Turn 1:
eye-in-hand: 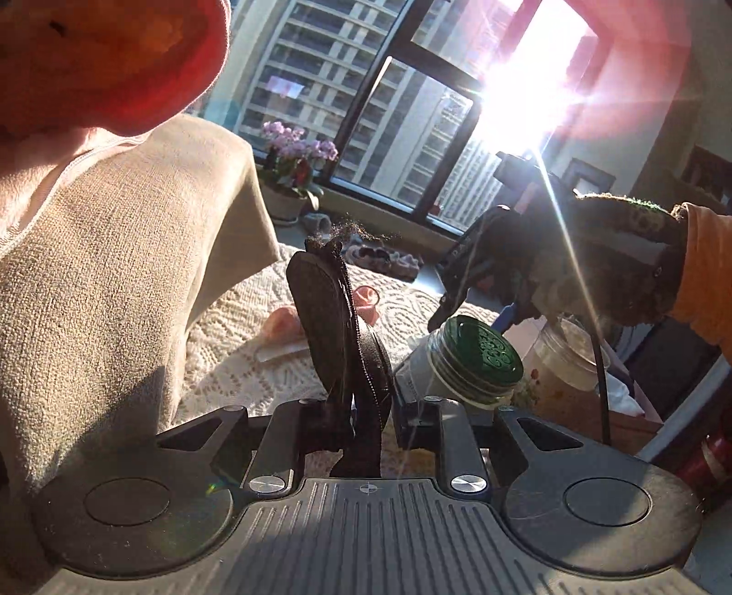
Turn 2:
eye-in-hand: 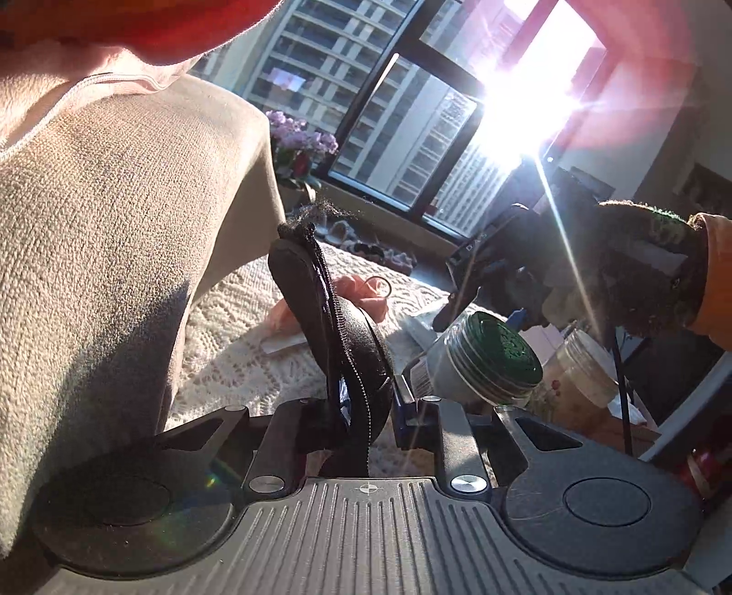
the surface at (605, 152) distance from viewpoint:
161.8 cm.
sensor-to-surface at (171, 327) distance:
7.6 cm.
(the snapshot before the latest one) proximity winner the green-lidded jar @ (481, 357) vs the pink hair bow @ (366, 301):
The green-lidded jar.
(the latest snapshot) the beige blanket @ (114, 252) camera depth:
5.4 cm.
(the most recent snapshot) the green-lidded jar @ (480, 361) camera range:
18.7 cm.
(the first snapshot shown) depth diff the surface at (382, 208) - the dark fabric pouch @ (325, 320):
196.6 cm.
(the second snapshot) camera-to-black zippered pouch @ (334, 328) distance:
10.4 cm.
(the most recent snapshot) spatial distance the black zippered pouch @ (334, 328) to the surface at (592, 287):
19.8 cm.
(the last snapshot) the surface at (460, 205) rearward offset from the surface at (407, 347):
195.4 cm.
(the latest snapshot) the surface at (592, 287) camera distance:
20.5 cm.
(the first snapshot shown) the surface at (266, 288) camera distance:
29.7 cm.
